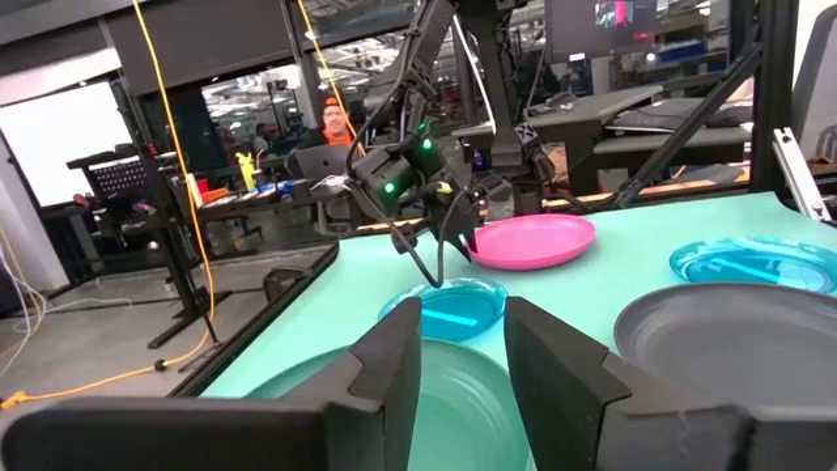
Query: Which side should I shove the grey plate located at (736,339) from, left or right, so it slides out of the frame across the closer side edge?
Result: left
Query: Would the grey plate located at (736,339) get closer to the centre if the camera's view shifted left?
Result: no
